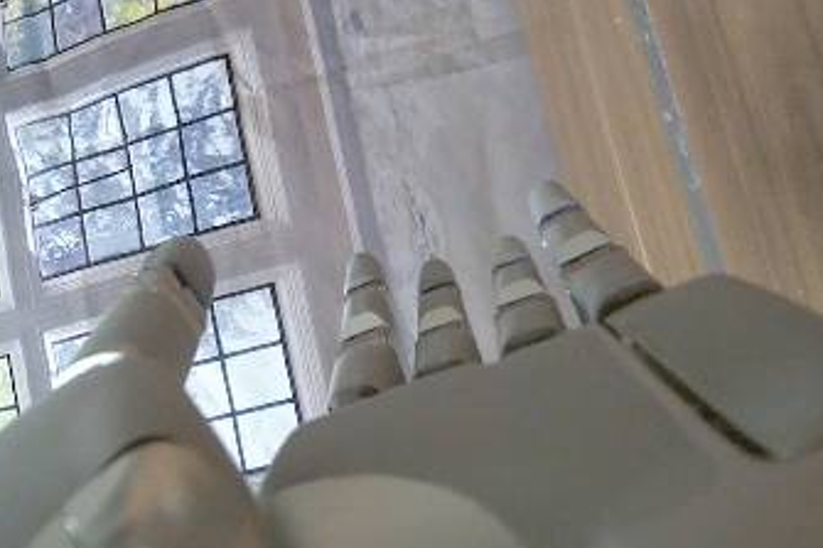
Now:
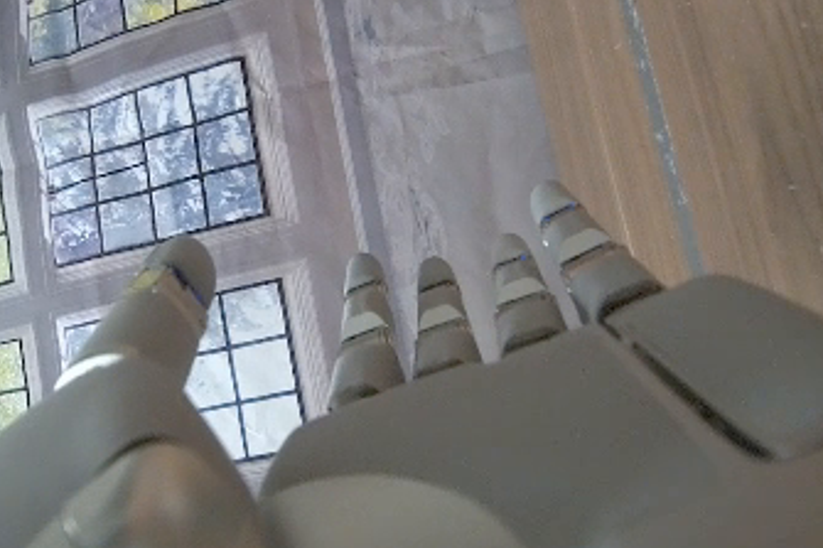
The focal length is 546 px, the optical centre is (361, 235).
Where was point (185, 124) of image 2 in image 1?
[169, 126]
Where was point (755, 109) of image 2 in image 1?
[780, 75]
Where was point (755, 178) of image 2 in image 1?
[781, 154]
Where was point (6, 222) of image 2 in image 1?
out of view
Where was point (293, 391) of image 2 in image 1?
[290, 400]
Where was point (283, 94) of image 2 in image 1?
[270, 91]
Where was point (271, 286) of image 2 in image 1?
[263, 291]
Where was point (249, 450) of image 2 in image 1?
[245, 461]
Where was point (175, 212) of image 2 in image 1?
[162, 218]
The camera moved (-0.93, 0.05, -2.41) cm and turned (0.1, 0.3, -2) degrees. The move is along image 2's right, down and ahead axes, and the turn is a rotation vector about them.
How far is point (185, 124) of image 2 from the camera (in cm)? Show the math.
Match in image 1: (169, 126)
Lens distortion: small, but non-square pixels can throw off triangulation
Depth by eye: about 61.1 cm
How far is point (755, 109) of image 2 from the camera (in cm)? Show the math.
Match in image 1: (780, 75)
Lens distortion: small, but non-square pixels can throw off triangulation
Depth by eye: about 20.2 cm
